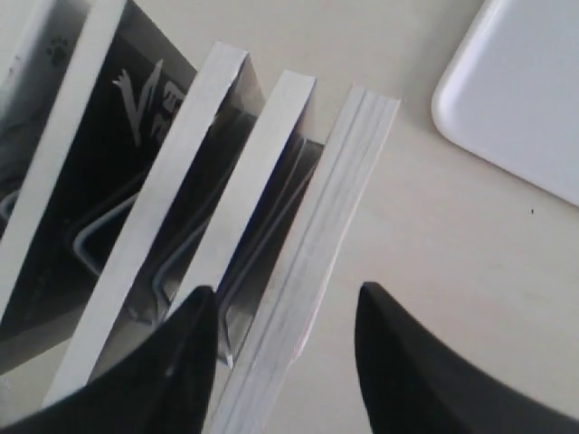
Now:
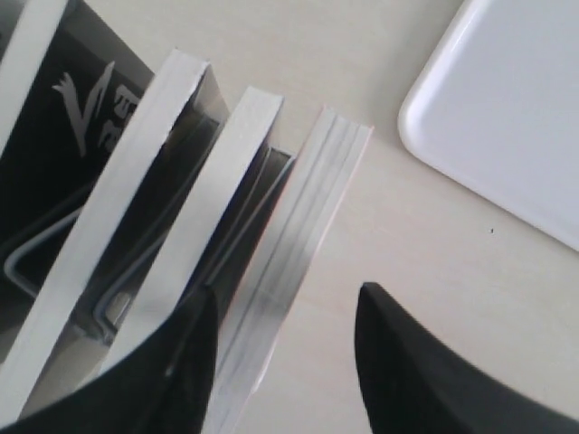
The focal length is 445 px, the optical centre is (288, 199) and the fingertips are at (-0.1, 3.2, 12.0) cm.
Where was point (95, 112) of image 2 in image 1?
[147, 106]
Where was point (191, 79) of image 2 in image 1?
[233, 66]
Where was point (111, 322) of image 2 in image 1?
[168, 297]
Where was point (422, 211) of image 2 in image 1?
[459, 194]
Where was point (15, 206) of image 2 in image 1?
[83, 190]
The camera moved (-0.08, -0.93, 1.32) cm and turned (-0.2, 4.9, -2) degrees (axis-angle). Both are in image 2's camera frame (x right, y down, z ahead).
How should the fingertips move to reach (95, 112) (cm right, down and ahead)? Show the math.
Same point in image 1: (147, 106)
Lens distortion: small
Corrected for the turn = (147, 106) rotated by (0.2, -4.9, 2) degrees = (107, 96)
Shift in y = 96 - 112 = -16 px
Pixels from centre = 96 - 199 = -103 px
Depth = (focal length * move down - pixels from centre * move ahead) / shift = (445 * (-0.93) - (-103) * 1.32) / (-16) = (-413.85 - (-135.96)) / (-16) = -277.89 / (-16) = 17.4 cm
Right of the camera = (x - centre x) * depth / focal length = (95 - 288) * 17.4 / 445 = -7.5 cm
Down from the camera = (y - centre y) * depth / focal length = (112 - 199) * 17.4 / 445 = -3.4 cm
From the fingertips = (right, down, depth) - fingertips = (-7.5, -3.4, 17.4) - (-0.1, 3.2, 12.0) = (-7.4, -6.6, 5.4) cm
If I closed now, would that point be between the fingertips? no
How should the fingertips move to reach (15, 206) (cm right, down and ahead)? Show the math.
Same point in image 1: (83, 190)
Lens distortion: small
Corrected for the turn = (83, 190) rotated by (0.2, -4.9, 2) degrees = (35, 180)
Shift in y = 180 - 206 = -26 px
Pixels from centre = 180 - 199 = -19 px
Depth = (focal length * move down - pixels from centre * move ahead) / shift = (445 * (-0.93) - (-19) * 1.32) / (-26) = (-413.85 - (-25.08)) / (-26) = -388.77 / (-26) = 15.0 cm
Right of the camera = (x - centre x) * depth / focal length = (15 - 288) * 15.0 / 445 = -9.2 cm
Down from the camera = (y - centre y) * depth / focal length = (206 - 199) * 15.0 / 445 = 0.2 cm
From the fingertips = (right, down, depth) - fingertips = (-9.2, 0.2, 15.0) - (-0.1, 3.2, 12.0) = (-9.1, -3.0, 3.0) cm
If I closed now, would that point be between the fingertips? no
